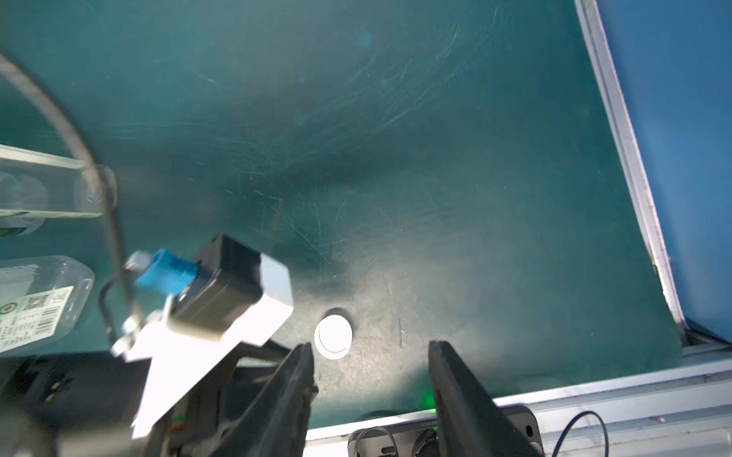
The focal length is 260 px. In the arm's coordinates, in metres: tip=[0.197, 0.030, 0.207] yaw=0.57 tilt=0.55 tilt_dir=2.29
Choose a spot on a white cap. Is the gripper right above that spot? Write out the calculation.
White cap: at (334, 334)
Where the gripper would land: (383, 277)
Offset right in the image ≈ -0.056 m
Offset up in the image ≈ -0.061 m
Image right, in the arm's axes = (cos(yaw), sin(yaw)) = (cos(0.57), sin(0.57)) = (0.842, 0.540)
Image up, in the arm's axes = (-sin(yaw), cos(yaw)) = (-0.540, 0.842)
Move = offset right × image right + offset up × image up = -0.056 × (0.842, 0.540) + (-0.061) × (-0.540, 0.842) = (-0.014, -0.082) m
Target = tip + move = (0.197, 0.030) + (-0.014, -0.082) = (0.183, -0.052) m
Length of the move = √((-0.014)² + (-0.082)²) = 0.083 m
Lined up (within 0.02 m)? 0.083 ≥ 0.02, so no
